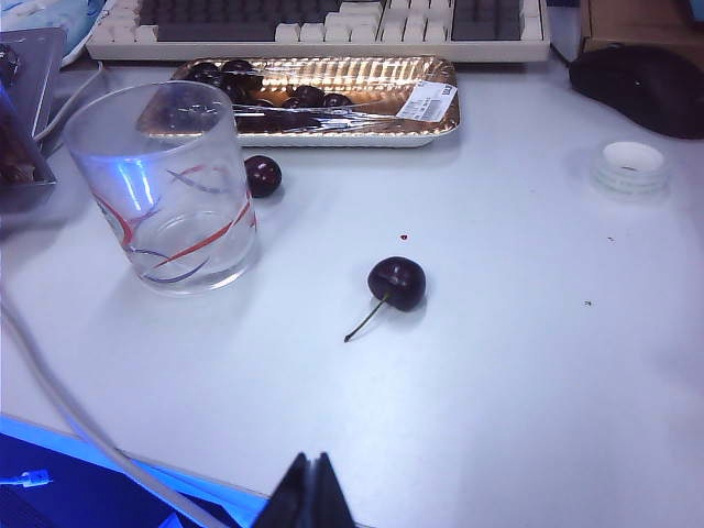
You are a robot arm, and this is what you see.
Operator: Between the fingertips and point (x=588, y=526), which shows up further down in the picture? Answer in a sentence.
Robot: Point (x=588, y=526) is further down in the picture.
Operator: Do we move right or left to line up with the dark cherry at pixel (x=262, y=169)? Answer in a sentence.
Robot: To reach the dark cherry at pixel (x=262, y=169), the hand has to go left.
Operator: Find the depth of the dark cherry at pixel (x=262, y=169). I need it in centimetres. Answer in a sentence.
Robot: The z-distance from the camera to the dark cherry at pixel (x=262, y=169) is 33.1 cm.
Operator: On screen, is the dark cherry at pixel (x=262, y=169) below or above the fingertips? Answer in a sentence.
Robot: In the picture, the dark cherry at pixel (x=262, y=169) is above the fingertips.
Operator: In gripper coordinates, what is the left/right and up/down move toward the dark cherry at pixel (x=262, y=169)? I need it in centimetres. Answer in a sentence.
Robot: In gripper coordinates, pointing the fingers straight at the dark cherry at pixel (x=262, y=169) calls for a shift of 6.0 cm to the left and 3.9 cm down.
